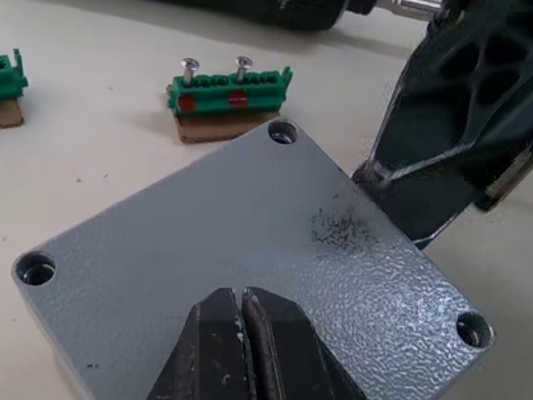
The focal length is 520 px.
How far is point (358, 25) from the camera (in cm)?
25.6
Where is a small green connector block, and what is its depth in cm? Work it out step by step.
Location: (261, 93)
Endpoints: (167, 99), (287, 88)
Span in pixels = sqrt((287 - 167)^2 + (99 - 88)^2) = 121 px
True span: about 4.8 cm
Depth = focal length * true span / span in pixels = 520 * 4.8 / 121 = 20.6 cm
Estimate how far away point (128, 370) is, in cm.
9.9
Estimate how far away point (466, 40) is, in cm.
10.3
